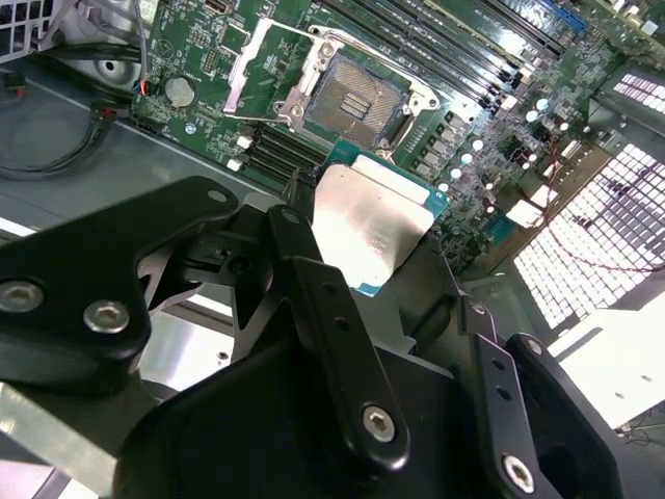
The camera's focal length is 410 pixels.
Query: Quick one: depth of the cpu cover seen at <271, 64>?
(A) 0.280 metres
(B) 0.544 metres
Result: A
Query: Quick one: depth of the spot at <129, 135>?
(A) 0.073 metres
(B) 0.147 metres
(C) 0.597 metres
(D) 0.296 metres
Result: D
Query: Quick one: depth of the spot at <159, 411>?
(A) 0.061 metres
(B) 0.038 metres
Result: A
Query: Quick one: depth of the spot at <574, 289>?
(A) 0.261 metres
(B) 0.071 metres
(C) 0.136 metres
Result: A
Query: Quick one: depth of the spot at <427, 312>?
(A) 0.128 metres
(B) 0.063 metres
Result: A
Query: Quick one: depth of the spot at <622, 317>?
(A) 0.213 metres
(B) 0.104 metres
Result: A
